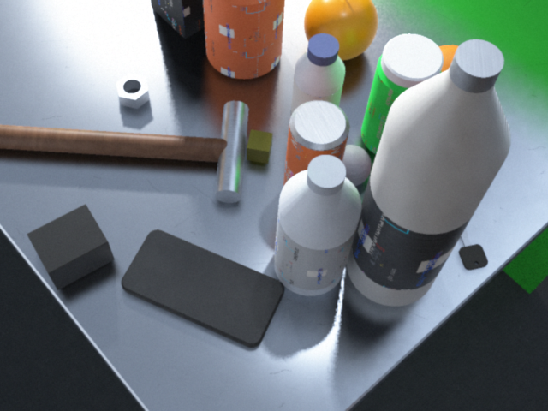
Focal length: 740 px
[request] Quick one: depth of the hammer at pixel (139, 145)? Tell me briefly.
[reply] Roughly 76.2 cm from the viewpoint.
[request] How much is the distance from the spot at pixel (509, 96) to the cube at pixel (259, 146)? Tell me briefly.
[reply] About 29.4 cm, straight-line.
[request] The cube at pixel (259, 146): how much farther than the spot at pixel (371, 241)? Answer in a sentence.
[reply] The gap is 13.4 cm.
[request] Depth to the bottle at pixel (316, 227), please. Answer in a sentence.
[reply] The depth is 60.2 cm.
[request] How far is the spot at pixel (239, 190) from where the picture was taken? Answer in a sentence.
[reply] It's about 74.5 cm away.
[request] what's the real distance the bottle at pixel (316, 227) to the hammer at pixel (139, 145)
Tell me briefly.
[reply] approx 24.9 cm
